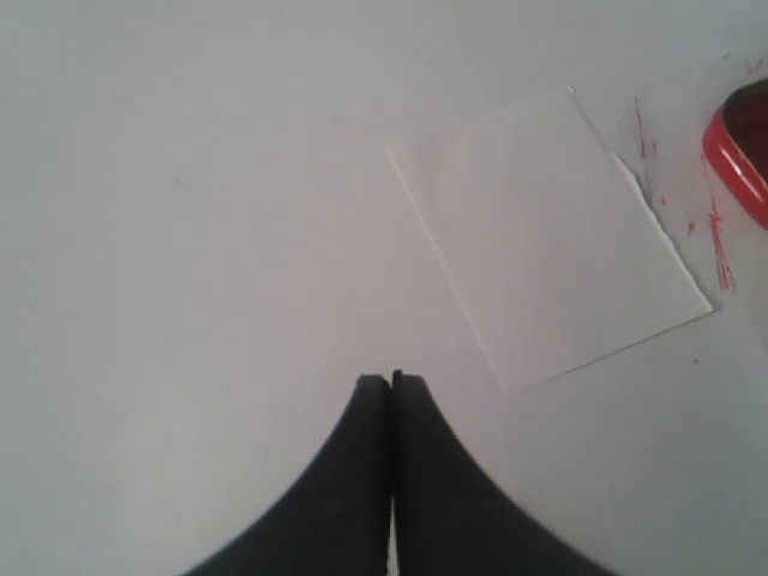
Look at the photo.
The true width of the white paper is 10.4 cm.
